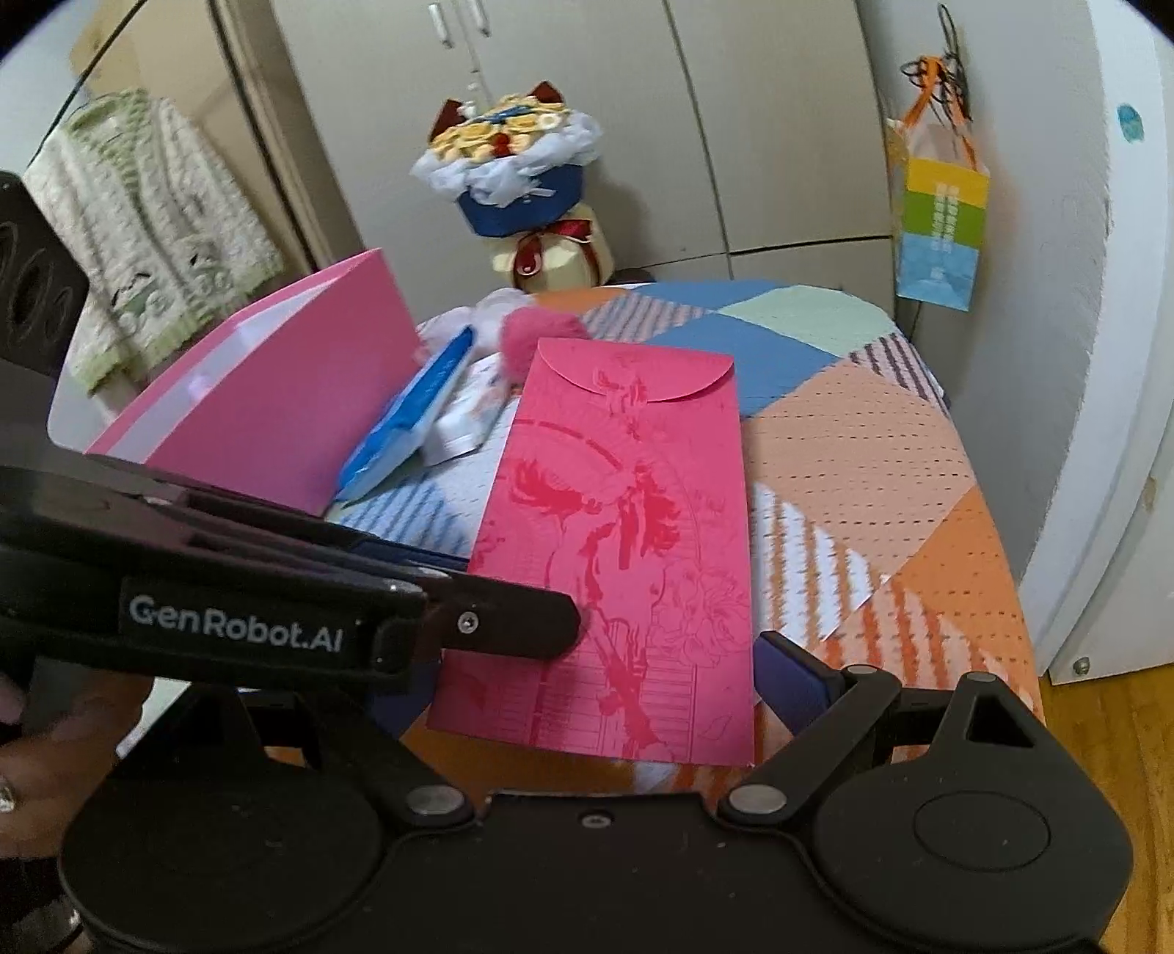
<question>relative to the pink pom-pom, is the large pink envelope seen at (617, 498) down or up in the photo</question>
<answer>down</answer>
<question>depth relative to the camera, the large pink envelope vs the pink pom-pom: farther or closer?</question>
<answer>closer</answer>
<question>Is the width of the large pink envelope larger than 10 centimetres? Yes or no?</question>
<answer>No.</answer>
